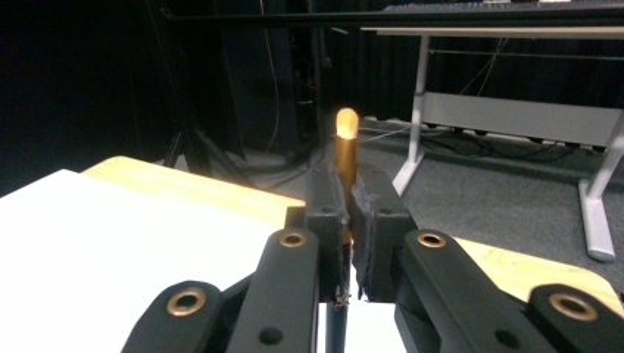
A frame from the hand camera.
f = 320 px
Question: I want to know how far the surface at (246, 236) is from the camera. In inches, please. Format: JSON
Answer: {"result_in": 15.6}

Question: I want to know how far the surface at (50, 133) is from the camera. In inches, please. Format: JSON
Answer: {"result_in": 42.0}

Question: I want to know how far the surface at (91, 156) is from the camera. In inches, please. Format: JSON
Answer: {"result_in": 47.7}

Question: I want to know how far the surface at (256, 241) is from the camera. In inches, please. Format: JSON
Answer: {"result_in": 15.2}

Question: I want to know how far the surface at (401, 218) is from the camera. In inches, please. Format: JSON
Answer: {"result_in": 3.0}

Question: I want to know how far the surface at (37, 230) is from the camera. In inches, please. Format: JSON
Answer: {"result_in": 17.1}

